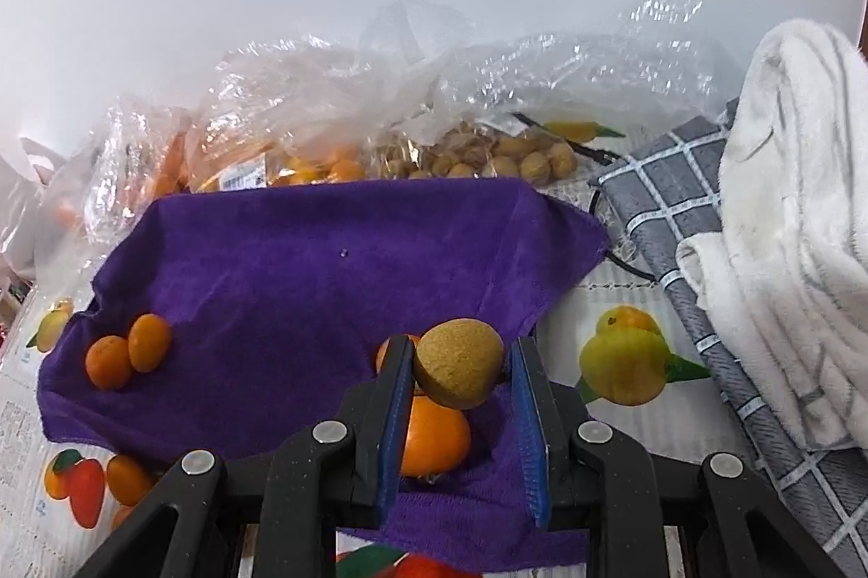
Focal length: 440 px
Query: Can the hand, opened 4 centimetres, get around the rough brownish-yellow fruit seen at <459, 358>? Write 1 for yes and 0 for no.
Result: 1
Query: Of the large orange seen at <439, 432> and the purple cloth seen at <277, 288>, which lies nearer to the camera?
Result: the large orange
